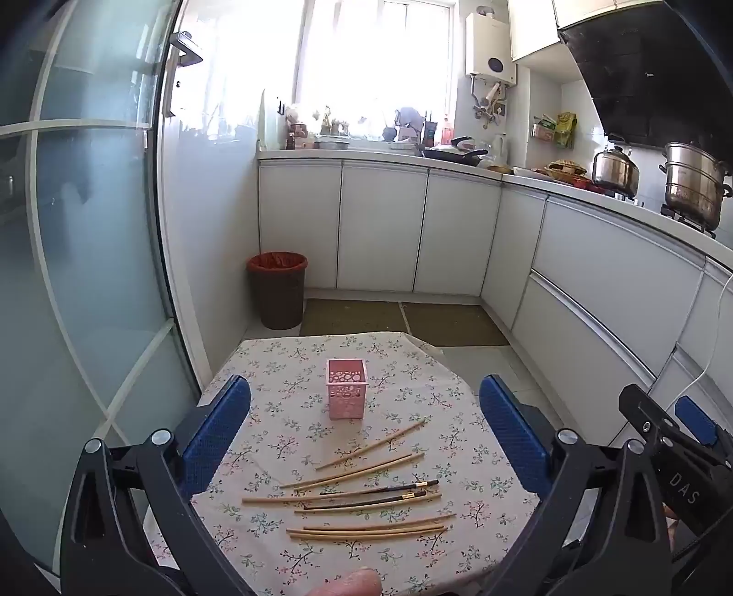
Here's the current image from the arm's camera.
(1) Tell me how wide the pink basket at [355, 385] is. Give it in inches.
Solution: It's about 3 inches across.
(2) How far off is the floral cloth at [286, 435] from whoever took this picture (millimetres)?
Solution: Maybe 478 millimetres.
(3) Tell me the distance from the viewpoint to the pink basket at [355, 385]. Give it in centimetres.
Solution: Around 49 centimetres.
